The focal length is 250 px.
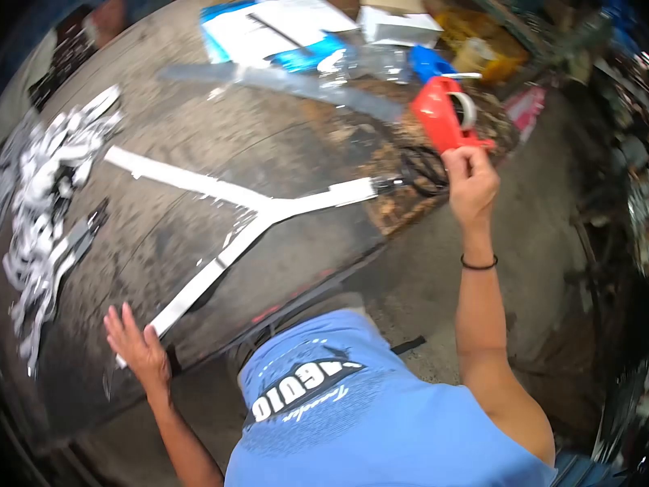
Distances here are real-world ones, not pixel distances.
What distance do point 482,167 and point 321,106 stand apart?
34.2 centimetres

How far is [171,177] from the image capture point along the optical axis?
40.7 cm

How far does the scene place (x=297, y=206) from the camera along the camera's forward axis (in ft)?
1.366

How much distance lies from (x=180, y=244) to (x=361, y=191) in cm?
33.6

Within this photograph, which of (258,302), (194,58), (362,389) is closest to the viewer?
(362,389)

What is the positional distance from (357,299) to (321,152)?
0.310m

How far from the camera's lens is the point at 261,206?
1.352 ft

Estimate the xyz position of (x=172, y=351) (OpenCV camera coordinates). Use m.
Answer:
(-0.271, 0.189, 0.352)

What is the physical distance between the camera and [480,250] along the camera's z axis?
29.5 cm

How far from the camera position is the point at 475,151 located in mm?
262

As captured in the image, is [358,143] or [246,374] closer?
[246,374]

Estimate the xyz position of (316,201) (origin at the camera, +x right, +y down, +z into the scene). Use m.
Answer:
(-0.014, -0.071, 0.420)

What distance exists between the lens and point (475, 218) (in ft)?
0.928

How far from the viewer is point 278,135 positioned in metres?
0.441

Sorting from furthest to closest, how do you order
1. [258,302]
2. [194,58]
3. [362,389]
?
1. [194,58]
2. [258,302]
3. [362,389]

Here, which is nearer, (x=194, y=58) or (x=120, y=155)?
(x=120, y=155)

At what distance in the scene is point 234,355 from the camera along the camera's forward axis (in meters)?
0.482

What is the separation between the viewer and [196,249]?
1.285 feet

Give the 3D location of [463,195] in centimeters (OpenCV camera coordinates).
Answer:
(17.9, -6.3, 28.2)

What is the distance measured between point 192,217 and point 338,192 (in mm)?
267

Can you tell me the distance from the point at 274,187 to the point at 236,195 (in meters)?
0.068

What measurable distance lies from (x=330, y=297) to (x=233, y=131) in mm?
388
